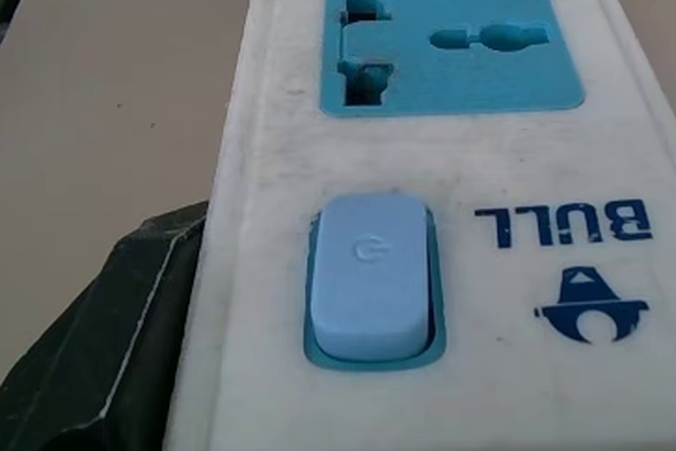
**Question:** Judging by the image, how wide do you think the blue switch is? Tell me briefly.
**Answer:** Around 0.011 metres, I'd say.

